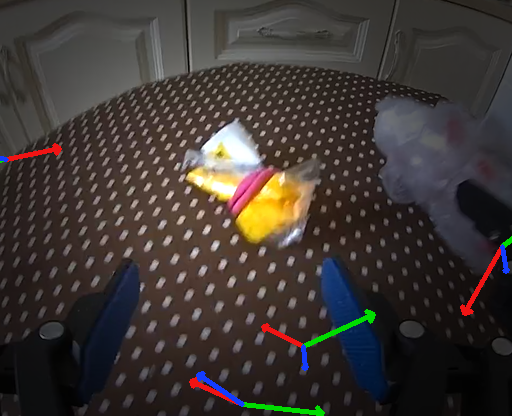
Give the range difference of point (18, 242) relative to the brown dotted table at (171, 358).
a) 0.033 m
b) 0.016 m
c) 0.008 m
a)
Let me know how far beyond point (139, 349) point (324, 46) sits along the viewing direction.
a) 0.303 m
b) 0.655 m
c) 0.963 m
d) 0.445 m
d)
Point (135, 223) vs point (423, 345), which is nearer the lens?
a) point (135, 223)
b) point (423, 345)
b)
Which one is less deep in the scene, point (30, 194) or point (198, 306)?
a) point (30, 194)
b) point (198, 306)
b)
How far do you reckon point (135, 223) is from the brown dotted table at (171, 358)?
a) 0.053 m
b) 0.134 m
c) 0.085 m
c)
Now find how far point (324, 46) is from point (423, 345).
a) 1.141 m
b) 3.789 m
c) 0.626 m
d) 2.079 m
c)
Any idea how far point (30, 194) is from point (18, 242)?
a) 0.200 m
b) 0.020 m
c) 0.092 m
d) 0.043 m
d)
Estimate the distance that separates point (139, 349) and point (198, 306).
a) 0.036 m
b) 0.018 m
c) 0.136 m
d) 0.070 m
a)
